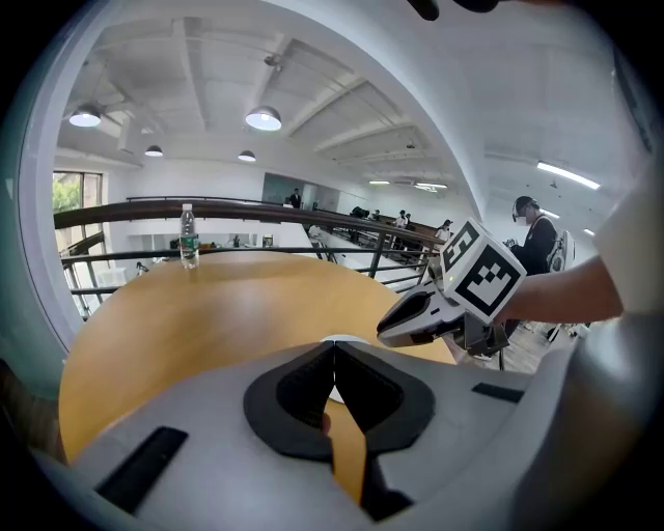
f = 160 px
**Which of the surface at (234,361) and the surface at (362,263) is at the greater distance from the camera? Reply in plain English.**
Between the surface at (234,361) and the surface at (362,263), the greater distance from the camera belongs to the surface at (362,263).

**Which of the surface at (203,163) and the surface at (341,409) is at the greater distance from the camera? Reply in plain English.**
Between the surface at (203,163) and the surface at (341,409), the greater distance from the camera belongs to the surface at (203,163).

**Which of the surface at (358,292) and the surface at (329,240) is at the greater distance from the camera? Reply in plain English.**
Between the surface at (358,292) and the surface at (329,240), the greater distance from the camera belongs to the surface at (329,240).

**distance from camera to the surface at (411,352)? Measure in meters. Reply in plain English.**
Along the camera's viewing axis, the surface at (411,352) is 0.331 m out.

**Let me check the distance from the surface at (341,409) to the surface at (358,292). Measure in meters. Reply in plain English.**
A straight line from the surface at (341,409) to the surface at (358,292) would be 0.402 m long.

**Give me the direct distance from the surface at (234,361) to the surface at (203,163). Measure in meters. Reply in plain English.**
Taking depth into account, the surface at (234,361) and the surface at (203,163) are 6.705 m apart.

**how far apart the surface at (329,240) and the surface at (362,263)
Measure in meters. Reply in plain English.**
Taking depth into account, the surface at (329,240) and the surface at (362,263) are 1.487 m apart.

